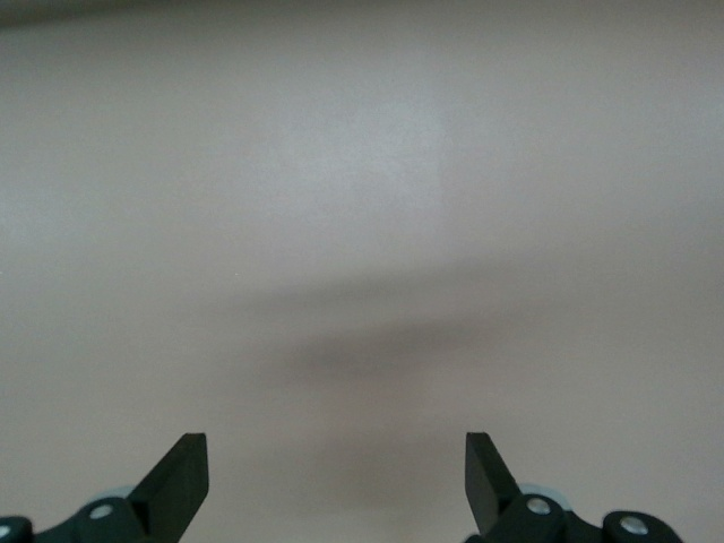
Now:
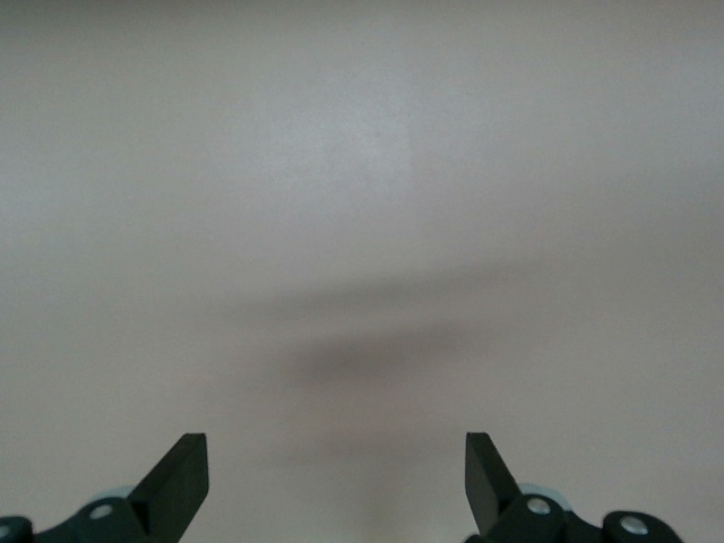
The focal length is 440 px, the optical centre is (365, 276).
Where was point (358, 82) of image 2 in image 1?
[390, 123]
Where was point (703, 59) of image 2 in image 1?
out of view
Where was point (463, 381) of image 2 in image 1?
[494, 425]
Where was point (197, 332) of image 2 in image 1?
[223, 373]
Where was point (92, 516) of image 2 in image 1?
on the gripper
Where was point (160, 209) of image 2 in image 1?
[187, 250]
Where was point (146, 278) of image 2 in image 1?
[172, 319]
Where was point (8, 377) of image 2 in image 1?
[31, 417]
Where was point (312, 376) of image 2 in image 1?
[340, 418]
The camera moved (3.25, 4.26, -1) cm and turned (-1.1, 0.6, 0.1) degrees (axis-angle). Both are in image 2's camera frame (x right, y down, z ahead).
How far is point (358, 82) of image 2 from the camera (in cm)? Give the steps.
In image 1: (390, 123)
Lens distortion: small
Corrected for the turn = (390, 123) rotated by (1.1, -0.6, -0.1) degrees = (385, 114)
Parallax in y = 114 - 82 = 32 px
Pixels from centre = 114 - 276 = -162 px
Depth = (focal length · move down - pixels from centre · move ahead) / parallax = (440 · 4.26 - (-162) · (-1)) / 32 = (1874.4 - 162) / 32 = 1712.4 / 32 = 53.5 cm
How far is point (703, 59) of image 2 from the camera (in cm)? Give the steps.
In image 1: out of view, so can't triangulate
Depth by eye ≈ 51.8 cm
